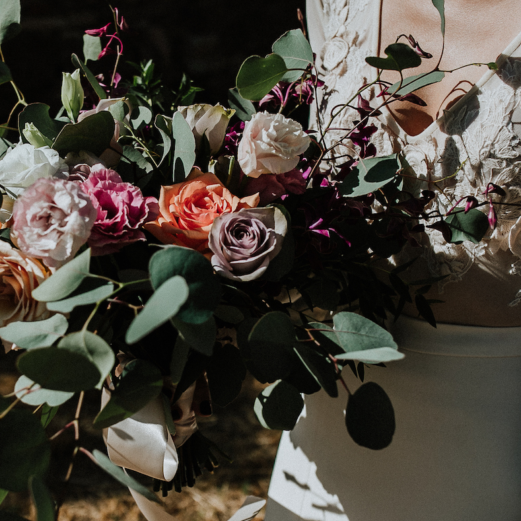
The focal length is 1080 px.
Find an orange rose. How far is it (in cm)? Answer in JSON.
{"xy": [195, 209], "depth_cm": 81.4}
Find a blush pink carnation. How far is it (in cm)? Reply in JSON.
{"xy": [53, 220], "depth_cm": 77.2}
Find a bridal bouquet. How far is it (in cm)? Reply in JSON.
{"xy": [126, 275], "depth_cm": 80.2}
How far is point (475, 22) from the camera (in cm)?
98.5
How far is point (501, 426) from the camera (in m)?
1.022
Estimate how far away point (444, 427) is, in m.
1.034
